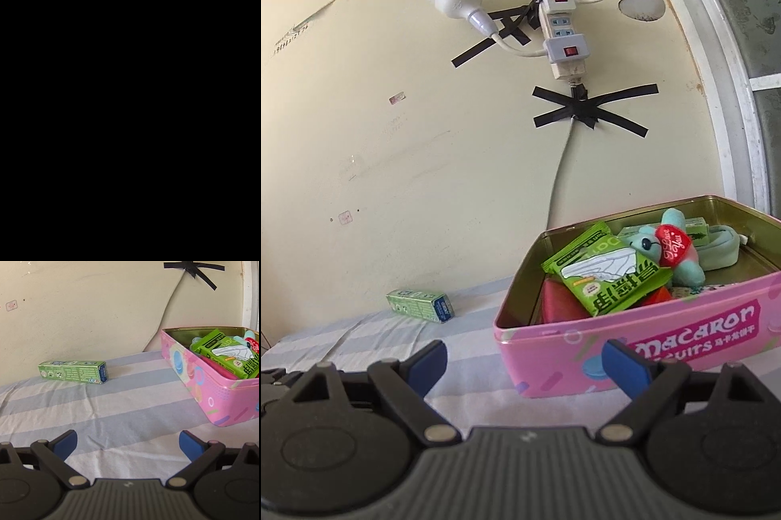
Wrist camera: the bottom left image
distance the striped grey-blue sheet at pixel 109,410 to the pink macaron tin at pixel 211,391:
153 mm
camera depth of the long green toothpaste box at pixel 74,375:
355 mm
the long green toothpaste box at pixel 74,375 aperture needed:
46 mm
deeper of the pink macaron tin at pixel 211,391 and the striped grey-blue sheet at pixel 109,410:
the striped grey-blue sheet
